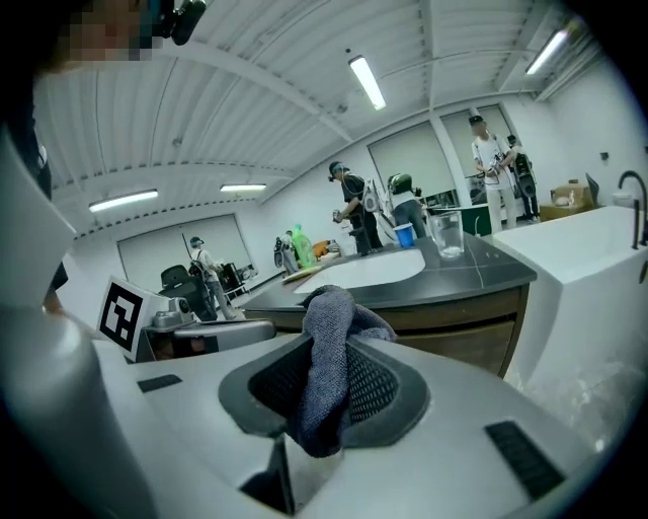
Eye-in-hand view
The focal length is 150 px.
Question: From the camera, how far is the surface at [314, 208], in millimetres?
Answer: Approximately 4208 millimetres

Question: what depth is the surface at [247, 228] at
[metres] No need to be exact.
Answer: Approximately 4.88 metres

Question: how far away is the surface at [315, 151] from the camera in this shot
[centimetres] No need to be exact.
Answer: Approximately 334 centimetres

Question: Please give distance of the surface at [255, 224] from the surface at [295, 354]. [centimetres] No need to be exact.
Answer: Approximately 561 centimetres

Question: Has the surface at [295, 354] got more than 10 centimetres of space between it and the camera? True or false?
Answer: False

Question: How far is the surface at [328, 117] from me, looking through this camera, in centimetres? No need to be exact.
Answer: Approximately 207 centimetres

